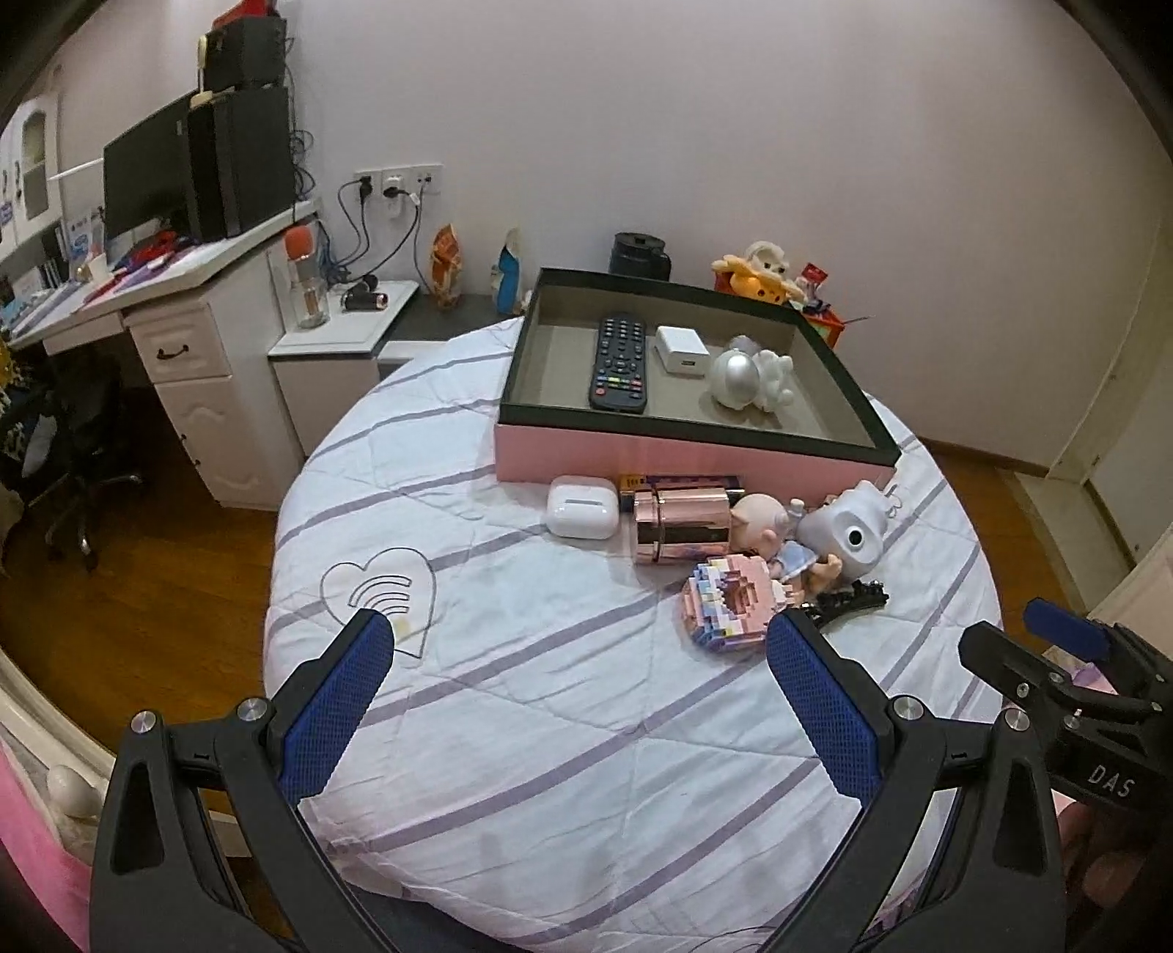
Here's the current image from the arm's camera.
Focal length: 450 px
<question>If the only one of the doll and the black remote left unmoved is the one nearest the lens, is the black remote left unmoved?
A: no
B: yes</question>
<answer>A</answer>
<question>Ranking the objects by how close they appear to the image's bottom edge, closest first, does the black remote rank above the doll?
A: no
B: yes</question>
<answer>A</answer>
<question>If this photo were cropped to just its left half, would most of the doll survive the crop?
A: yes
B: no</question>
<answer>B</answer>
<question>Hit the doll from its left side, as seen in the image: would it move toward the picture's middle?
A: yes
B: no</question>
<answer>B</answer>
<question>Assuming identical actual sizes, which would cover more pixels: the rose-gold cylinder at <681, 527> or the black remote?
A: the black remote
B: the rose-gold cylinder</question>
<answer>B</answer>
